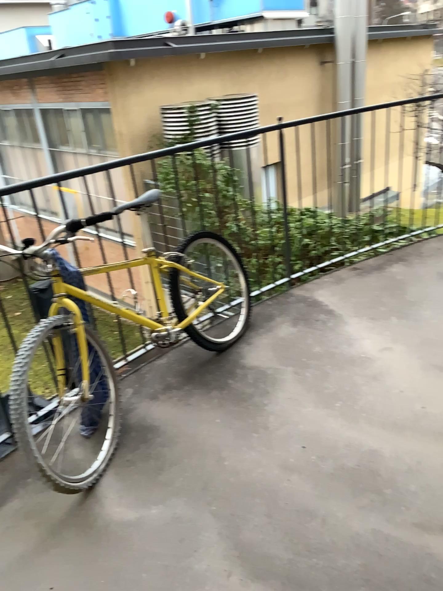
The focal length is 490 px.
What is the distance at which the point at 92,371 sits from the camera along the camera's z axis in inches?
81.7

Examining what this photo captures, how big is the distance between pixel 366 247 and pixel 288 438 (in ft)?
6.58

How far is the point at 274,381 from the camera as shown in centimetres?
230

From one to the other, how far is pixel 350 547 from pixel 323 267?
6.82ft

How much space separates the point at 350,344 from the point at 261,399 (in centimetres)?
63

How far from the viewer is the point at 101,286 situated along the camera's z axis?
210 centimetres

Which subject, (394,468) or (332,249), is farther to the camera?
(332,249)

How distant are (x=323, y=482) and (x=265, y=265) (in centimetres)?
160

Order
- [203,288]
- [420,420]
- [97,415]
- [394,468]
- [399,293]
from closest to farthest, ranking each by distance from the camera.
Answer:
1. [394,468]
2. [420,420]
3. [97,415]
4. [203,288]
5. [399,293]

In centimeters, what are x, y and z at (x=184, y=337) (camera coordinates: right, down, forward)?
(-19, 26, 265)

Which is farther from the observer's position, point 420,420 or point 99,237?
point 99,237

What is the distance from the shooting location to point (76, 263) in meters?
1.98

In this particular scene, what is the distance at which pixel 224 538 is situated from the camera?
5.12ft

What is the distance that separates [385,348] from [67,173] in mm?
1705

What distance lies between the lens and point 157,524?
5.33 feet

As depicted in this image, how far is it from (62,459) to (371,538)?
116 centimetres

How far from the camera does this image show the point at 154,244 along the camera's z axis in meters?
2.50

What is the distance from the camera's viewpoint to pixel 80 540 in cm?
159

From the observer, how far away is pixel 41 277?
187 centimetres

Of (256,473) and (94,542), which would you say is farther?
(256,473)

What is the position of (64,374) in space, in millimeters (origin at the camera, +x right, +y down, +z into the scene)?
(-646, 352, 2029)

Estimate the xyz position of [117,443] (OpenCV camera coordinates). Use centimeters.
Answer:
(-42, 63, 200)

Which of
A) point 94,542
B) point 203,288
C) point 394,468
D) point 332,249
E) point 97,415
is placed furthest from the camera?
point 332,249
